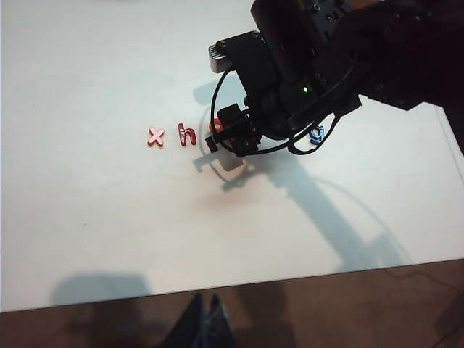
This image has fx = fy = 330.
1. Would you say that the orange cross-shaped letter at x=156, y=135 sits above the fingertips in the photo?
Yes.
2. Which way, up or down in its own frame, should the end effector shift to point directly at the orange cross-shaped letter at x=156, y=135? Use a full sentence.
To aim directly at the orange cross-shaped letter at x=156, y=135, the end effector must shift, in its own frame, down.
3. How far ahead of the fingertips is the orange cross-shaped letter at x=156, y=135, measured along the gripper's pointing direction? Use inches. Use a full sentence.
Along the tool axis, the orange cross-shaped letter at x=156, y=135 sits beyond the tool tip by 13.2 inches.
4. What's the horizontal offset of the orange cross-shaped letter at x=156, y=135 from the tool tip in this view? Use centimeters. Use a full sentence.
The lateral shift required before the jaws line up with the orange cross-shaped letter at x=156, y=135 is 10.1 centimeters to the left.
